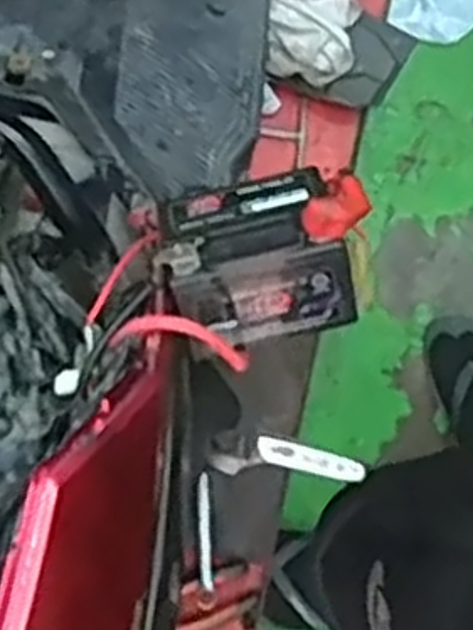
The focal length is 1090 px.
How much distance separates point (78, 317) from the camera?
698mm

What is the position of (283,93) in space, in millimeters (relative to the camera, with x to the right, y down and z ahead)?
(52, -241, 1172)

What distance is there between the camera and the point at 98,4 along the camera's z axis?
3.094ft

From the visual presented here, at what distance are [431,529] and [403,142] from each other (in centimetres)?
80.0

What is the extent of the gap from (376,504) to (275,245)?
6.52 inches

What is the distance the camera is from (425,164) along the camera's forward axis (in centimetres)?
134.5

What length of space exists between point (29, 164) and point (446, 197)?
30.12 inches

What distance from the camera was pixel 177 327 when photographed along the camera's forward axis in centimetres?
64.7

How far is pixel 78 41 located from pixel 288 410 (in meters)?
0.449

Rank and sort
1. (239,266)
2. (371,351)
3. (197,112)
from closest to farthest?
(239,266), (197,112), (371,351)

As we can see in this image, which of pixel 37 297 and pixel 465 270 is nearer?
pixel 37 297

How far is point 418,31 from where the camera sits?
4.394ft

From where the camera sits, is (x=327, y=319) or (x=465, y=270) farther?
(x=465, y=270)

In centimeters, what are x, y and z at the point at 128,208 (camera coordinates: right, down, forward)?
(-8.3, -8.2, 83.6)

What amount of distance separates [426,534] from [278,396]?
528 mm

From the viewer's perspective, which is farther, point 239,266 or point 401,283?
point 401,283

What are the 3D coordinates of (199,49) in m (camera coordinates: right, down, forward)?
(-0.032, -0.227, 0.916)

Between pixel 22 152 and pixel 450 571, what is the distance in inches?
13.76

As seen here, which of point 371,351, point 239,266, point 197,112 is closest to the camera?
point 239,266

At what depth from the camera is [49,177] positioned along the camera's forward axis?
0.695 meters

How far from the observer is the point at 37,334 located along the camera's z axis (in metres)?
0.719

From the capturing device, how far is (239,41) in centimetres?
92.0

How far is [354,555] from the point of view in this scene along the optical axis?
0.706 m
